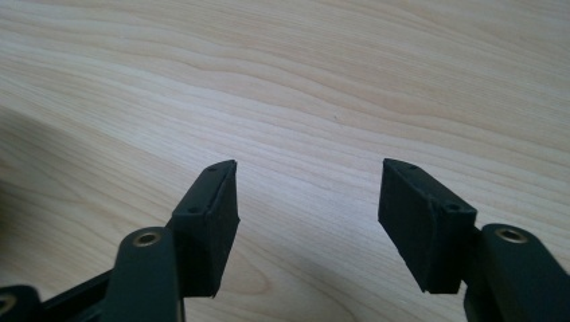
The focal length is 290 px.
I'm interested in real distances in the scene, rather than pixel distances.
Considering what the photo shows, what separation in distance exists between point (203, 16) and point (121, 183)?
0.147 meters

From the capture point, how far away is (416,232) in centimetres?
7.9

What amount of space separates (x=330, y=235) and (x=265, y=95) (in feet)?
0.318

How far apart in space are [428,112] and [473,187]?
0.054m

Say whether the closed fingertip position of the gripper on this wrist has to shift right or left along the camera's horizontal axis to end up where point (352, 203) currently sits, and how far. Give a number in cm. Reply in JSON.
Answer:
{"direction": "right", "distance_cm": 2.7}

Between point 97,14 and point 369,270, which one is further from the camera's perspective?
point 97,14

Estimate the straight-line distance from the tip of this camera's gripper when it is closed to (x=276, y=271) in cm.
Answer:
5.0

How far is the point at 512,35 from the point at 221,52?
228 millimetres

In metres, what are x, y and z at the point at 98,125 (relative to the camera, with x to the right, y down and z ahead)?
(-0.110, -0.022, 0.172)

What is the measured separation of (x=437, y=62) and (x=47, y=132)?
25.8 cm

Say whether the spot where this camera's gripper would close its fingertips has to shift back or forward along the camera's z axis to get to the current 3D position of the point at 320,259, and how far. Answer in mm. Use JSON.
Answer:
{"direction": "forward", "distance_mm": 25}

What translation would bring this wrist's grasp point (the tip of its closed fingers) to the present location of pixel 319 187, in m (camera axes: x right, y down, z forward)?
(0.010, 0.005, 0.044)

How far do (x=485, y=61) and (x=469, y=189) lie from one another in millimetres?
115

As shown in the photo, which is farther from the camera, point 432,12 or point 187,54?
point 432,12

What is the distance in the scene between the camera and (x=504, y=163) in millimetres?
169

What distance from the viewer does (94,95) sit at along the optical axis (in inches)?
7.22

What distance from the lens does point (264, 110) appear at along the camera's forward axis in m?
0.182

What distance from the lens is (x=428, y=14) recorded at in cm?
23.9

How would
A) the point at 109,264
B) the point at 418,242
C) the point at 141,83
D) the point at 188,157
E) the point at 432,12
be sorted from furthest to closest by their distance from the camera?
the point at 432,12 → the point at 141,83 → the point at 188,157 → the point at 109,264 → the point at 418,242

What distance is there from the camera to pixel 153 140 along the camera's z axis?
0.168 m

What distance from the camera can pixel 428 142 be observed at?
0.174 metres

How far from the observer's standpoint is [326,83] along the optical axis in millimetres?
195

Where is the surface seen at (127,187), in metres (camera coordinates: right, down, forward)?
(-0.083, 0.013, 0.153)

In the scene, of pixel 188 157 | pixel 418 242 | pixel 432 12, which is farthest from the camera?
pixel 432 12

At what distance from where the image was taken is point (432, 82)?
199mm

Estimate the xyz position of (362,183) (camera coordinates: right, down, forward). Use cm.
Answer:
(4.3, 1.2, 15.9)
